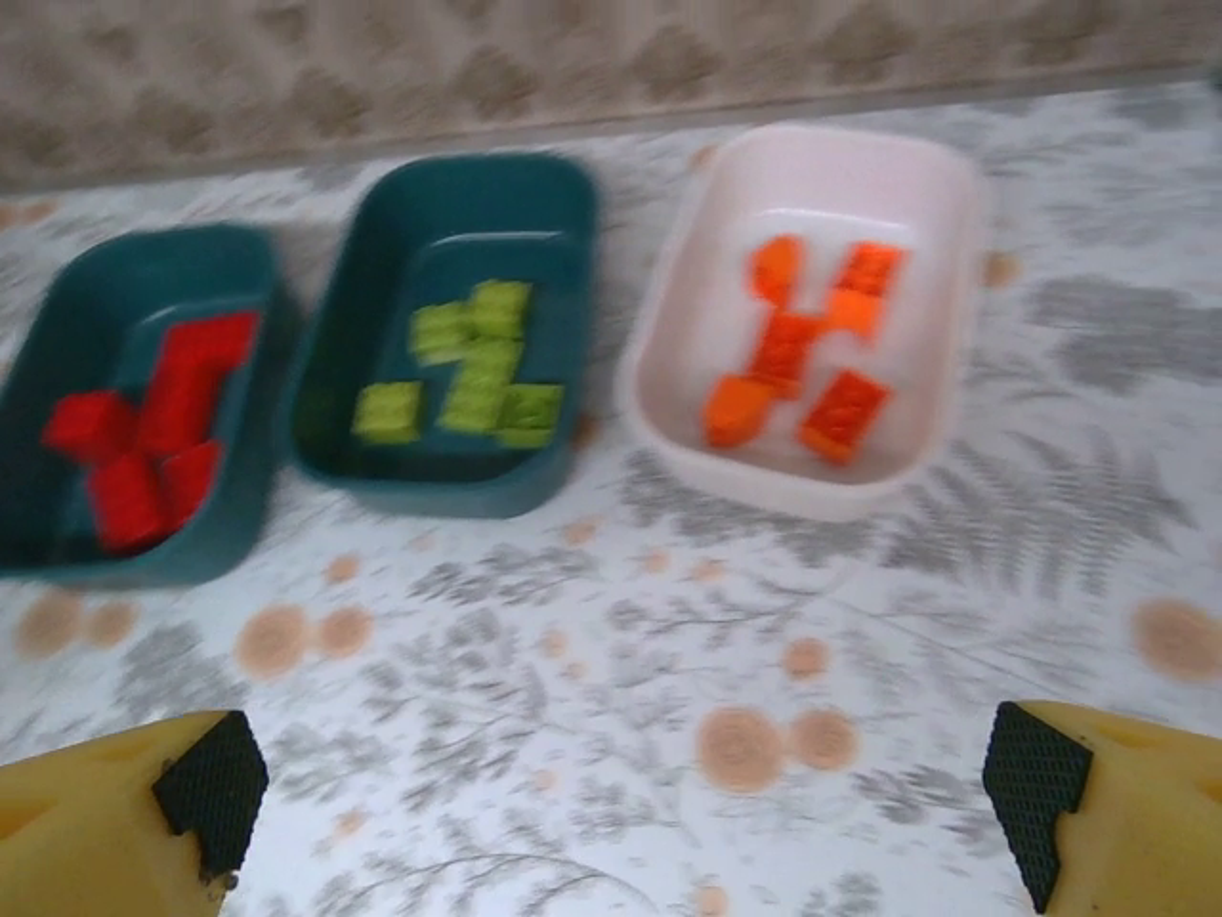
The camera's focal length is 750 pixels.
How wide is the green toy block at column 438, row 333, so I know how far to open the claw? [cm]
3.8cm

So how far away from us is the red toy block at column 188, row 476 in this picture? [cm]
44.6cm

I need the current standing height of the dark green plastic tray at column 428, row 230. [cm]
6.6cm

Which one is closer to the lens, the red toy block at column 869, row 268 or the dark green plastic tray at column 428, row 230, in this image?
the red toy block

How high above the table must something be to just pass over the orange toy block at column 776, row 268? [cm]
3.7cm

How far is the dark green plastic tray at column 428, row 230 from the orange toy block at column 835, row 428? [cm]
31.7cm

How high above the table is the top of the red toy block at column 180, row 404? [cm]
2.7cm

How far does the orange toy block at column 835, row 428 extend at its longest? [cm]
5.1cm

